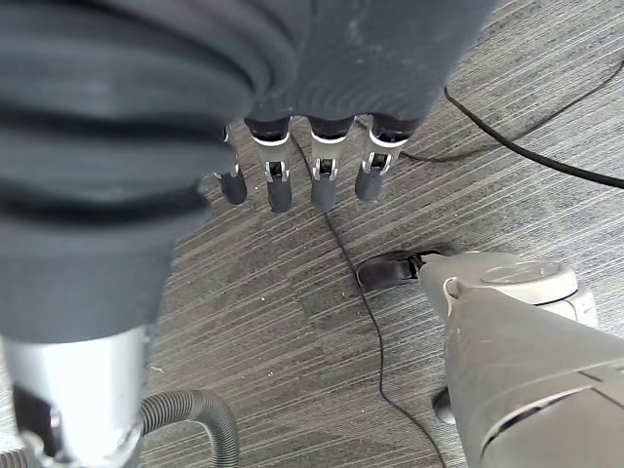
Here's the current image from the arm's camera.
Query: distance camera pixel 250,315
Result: about 26.2 in
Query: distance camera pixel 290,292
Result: about 25.2 in
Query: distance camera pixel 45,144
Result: about 1.5 in
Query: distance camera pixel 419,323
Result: about 23.6 in
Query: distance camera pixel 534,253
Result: about 21.4 in
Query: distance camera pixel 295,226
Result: about 24.5 in
